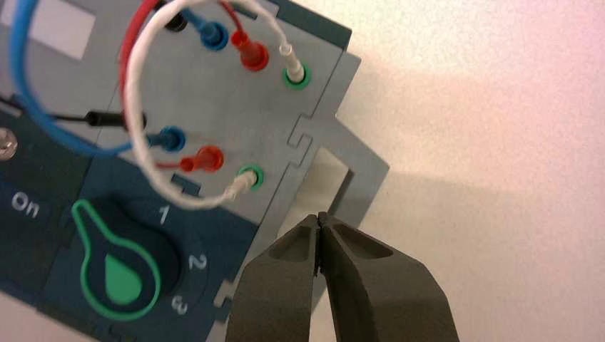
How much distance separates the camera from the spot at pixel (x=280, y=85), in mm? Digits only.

154

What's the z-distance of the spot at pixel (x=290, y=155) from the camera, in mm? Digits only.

158

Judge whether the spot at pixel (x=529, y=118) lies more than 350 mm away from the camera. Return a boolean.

False

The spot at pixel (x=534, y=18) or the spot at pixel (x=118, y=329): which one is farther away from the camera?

spot at pixel (x=534, y=18)

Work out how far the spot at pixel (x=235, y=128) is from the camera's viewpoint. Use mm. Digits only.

159

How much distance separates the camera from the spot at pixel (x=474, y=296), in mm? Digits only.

246

